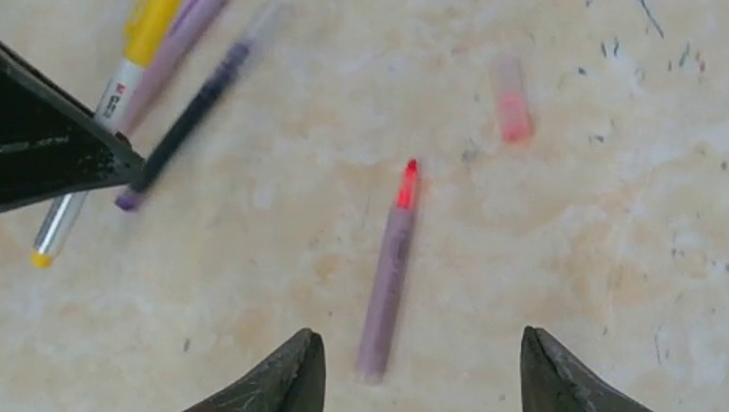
Of the point at (x=632, y=301) and the point at (x=512, y=141), which lies nearer to the camera?
the point at (x=632, y=301)
Of the point at (x=318, y=185) and the point at (x=542, y=231), which lies nearer to the camera?
the point at (x=542, y=231)
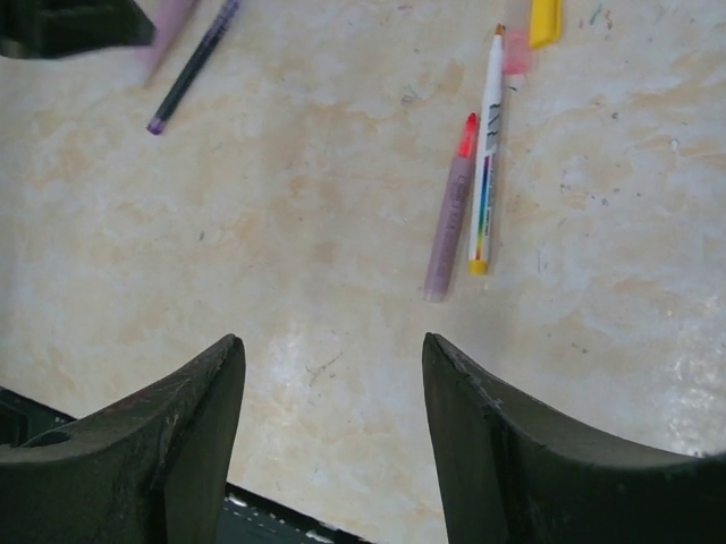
Of the point at (x=357, y=57) and the point at (x=492, y=439), which lies nearer to the camera?
the point at (x=492, y=439)
Of the point at (x=294, y=219) and the point at (x=655, y=486), which lies nearer to the camera?
the point at (x=655, y=486)
